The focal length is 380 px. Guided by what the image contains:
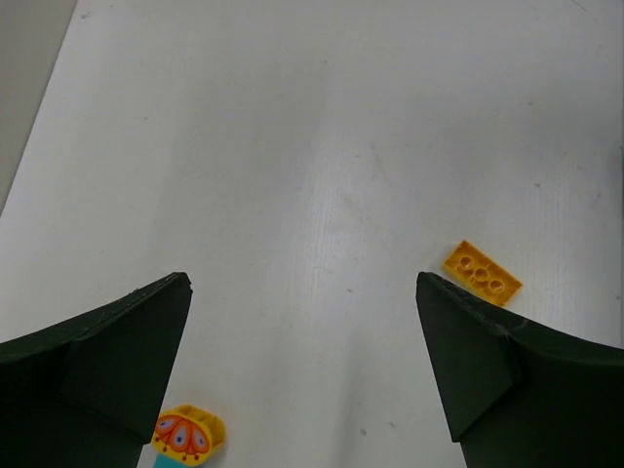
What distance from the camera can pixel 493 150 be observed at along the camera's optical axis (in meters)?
0.39

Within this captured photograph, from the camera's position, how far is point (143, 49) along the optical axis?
20.21 inches

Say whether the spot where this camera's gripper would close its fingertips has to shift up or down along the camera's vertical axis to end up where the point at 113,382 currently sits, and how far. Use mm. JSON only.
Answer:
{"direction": "down", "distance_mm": 20}

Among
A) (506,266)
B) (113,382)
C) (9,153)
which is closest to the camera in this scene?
(113,382)

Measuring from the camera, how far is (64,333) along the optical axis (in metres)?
0.09

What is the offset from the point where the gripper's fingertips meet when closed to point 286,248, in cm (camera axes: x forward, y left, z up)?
(25.7, 2.5, 0.7)

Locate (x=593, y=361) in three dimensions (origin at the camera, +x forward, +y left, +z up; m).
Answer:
(0.062, -0.046, -0.020)

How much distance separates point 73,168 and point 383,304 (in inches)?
16.67

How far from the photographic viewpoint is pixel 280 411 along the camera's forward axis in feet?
1.20

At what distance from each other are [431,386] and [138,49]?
551 mm

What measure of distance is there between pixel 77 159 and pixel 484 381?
545 millimetres

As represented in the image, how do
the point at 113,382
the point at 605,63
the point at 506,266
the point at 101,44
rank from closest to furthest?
the point at 113,382, the point at 506,266, the point at 605,63, the point at 101,44

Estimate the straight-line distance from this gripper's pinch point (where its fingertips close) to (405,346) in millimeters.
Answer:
246

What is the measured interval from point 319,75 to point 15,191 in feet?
1.38

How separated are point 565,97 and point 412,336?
0.29 m

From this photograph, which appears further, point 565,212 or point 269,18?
point 269,18

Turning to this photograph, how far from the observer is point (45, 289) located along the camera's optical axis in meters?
0.45

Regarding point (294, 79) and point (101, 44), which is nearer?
point (294, 79)

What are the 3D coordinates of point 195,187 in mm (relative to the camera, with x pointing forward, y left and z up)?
(445, 139, 60)

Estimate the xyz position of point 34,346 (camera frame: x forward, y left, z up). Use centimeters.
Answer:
(7.9, 5.8, -2.2)

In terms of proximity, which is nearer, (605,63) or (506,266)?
(506,266)

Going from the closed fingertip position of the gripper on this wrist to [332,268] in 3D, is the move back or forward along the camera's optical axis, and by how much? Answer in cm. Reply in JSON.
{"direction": "forward", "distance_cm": 24.2}

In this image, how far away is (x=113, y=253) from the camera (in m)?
0.44

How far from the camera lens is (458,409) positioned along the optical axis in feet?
0.35

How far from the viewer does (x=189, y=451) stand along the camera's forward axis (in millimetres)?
339

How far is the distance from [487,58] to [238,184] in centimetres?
31.1

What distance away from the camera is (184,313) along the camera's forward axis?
0.489ft
